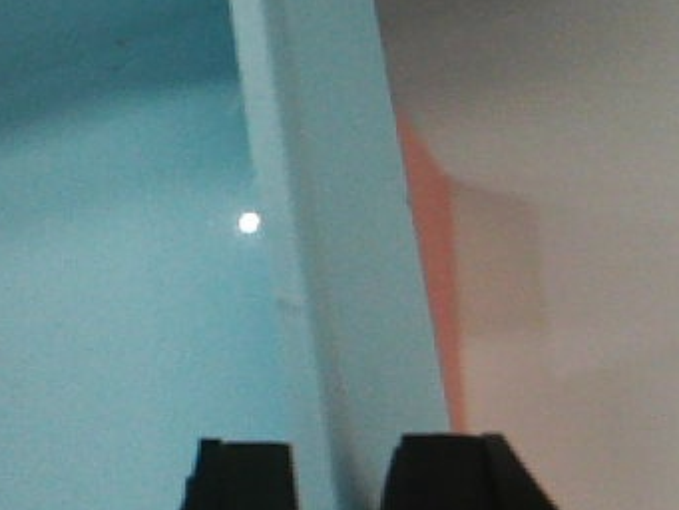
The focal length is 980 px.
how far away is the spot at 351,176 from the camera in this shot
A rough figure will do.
137 mm
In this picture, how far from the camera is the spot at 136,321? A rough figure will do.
218 mm
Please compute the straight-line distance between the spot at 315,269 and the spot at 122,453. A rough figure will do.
121 mm
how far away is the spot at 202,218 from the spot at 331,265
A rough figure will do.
107 mm
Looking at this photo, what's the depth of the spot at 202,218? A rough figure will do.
221 mm
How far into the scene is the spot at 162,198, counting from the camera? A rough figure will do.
222 mm
